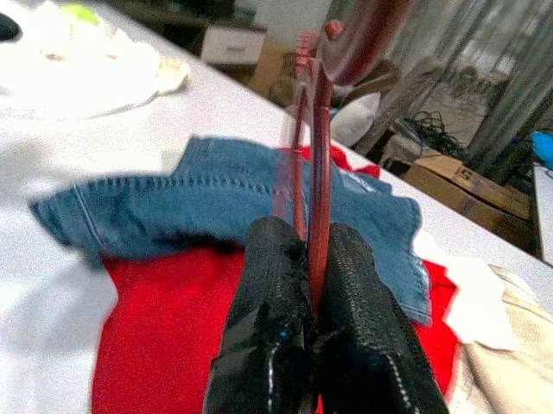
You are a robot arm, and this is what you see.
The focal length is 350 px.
| depth diff the surface at x=28, y=246 - the surface at x=310, y=400 | 244 millimeters |
| nearest pick (the surface at x=446, y=278, the surface at x=257, y=262) | the surface at x=257, y=262 |
| the surface at x=483, y=333 distance to camera | 327 millimeters |
| the surface at x=244, y=216 z-depth | 250 millimeters |
